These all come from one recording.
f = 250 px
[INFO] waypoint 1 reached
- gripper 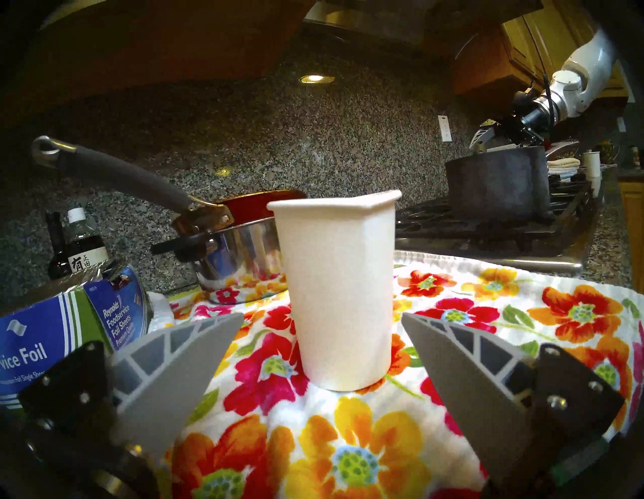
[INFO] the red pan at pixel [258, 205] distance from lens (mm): 296
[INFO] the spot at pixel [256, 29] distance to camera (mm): 394
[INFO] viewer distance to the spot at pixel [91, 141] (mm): 400
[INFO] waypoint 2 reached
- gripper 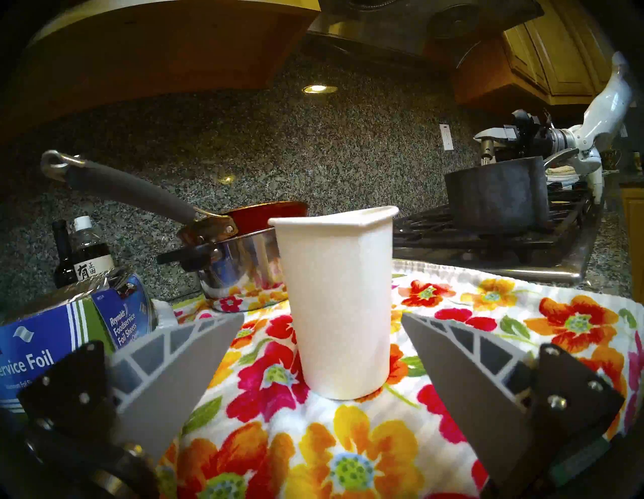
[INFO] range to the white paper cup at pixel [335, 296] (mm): 120
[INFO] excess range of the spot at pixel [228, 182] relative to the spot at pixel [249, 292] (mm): 239
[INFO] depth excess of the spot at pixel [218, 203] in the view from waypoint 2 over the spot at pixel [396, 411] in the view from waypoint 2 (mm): 428
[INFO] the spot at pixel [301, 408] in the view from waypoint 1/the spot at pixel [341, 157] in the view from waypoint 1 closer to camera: spot at pixel [301, 408] in the view from waypoint 1
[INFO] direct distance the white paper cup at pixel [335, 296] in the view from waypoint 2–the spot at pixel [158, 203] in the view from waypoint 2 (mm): 182
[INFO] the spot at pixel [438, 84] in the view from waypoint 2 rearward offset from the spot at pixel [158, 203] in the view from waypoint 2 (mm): 750
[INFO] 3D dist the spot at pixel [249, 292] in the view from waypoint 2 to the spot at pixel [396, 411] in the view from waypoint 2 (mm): 243
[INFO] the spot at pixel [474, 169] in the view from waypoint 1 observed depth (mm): 304
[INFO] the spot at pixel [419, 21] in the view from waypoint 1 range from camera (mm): 689
